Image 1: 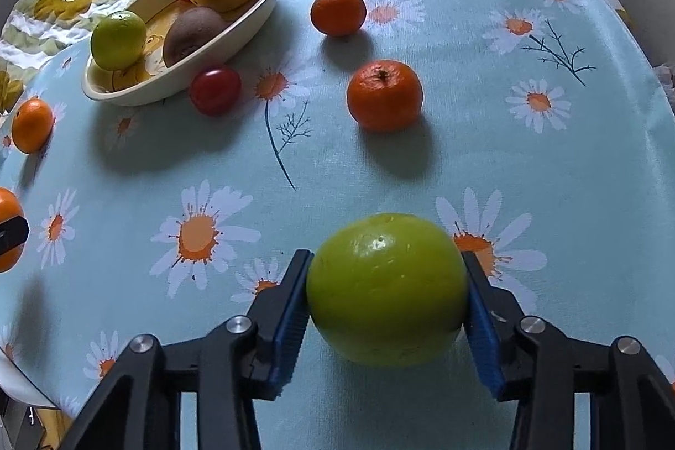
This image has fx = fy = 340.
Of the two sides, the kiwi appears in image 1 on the left.
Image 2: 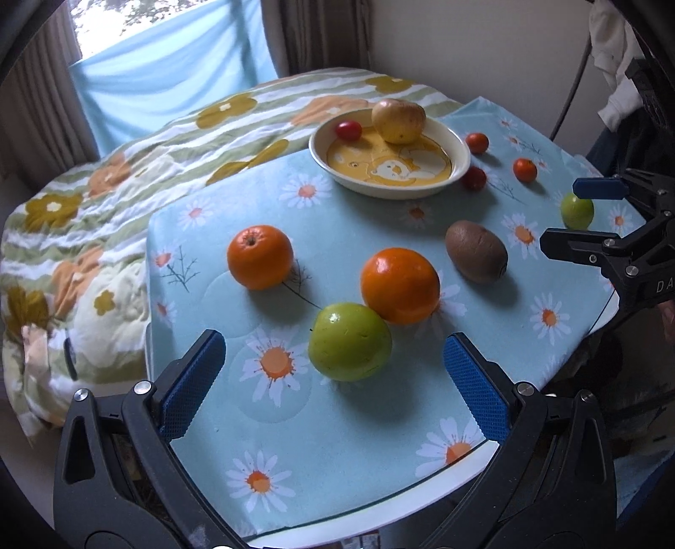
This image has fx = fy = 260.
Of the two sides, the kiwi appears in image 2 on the right.
